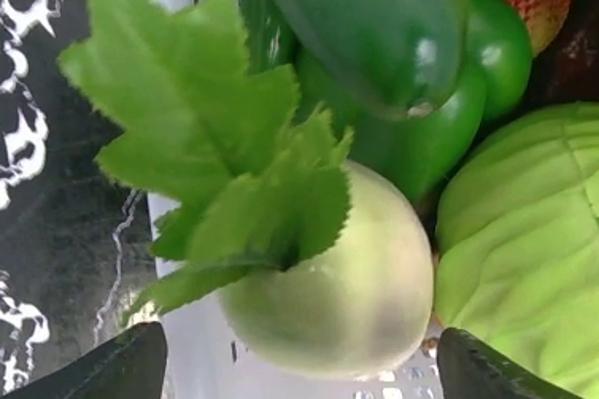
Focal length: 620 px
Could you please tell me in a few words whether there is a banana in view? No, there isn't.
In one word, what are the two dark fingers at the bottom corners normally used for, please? Gripping
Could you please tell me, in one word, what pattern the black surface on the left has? Marbled
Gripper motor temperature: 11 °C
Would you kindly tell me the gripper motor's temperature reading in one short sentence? The gripper motor temperature is 11 °C.
How distant is the pale green leafy turnip seen at x=332, y=285 from the gripper fingertips in mm? Format: JSON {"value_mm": 24}
